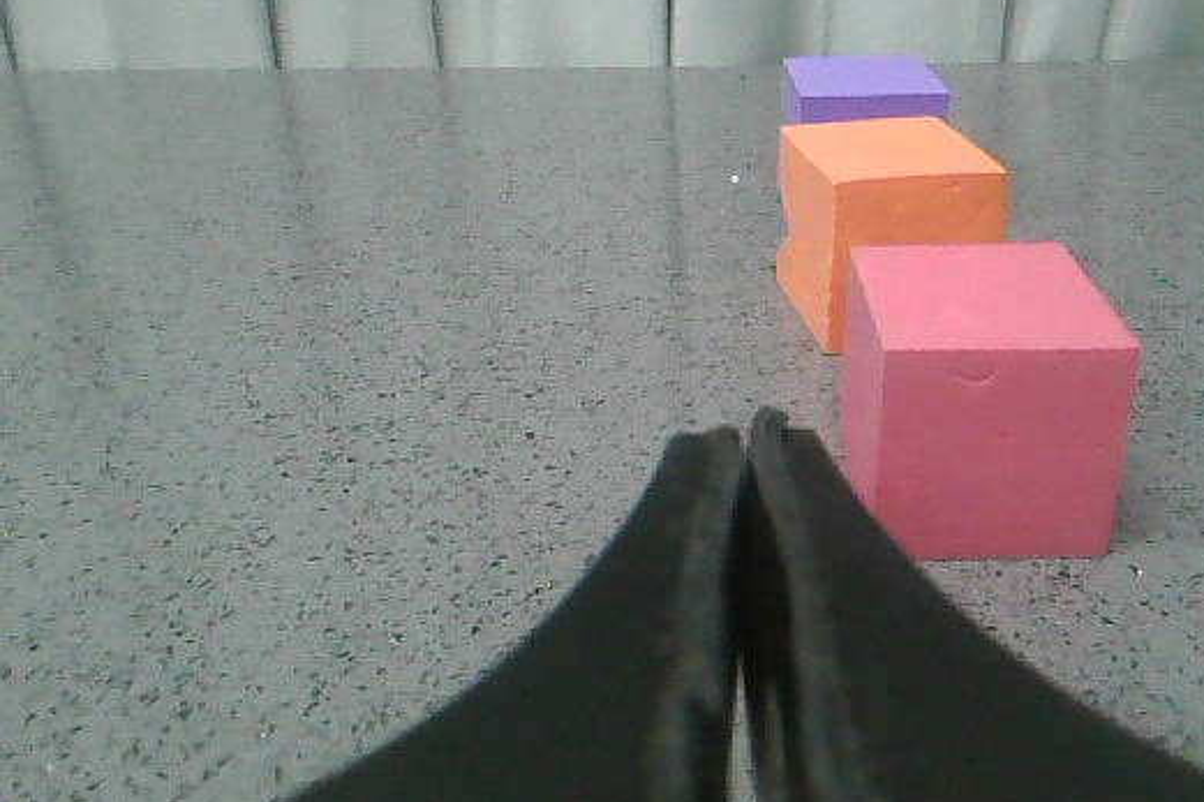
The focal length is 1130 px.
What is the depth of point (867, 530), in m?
0.096
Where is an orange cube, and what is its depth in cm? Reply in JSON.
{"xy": [870, 181], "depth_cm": 35.3}
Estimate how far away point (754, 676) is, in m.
0.098
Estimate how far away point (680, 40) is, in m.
0.702
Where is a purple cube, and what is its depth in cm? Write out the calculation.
Location: (823, 88)
Edges: (784, 88), (946, 88)
Apparent span = 946 - 784 = 162 px
Physical span: about 6.6 cm
Distance = focal length * physical span / apparent span = 1130 * 6.6 / 162 = 46.0 cm
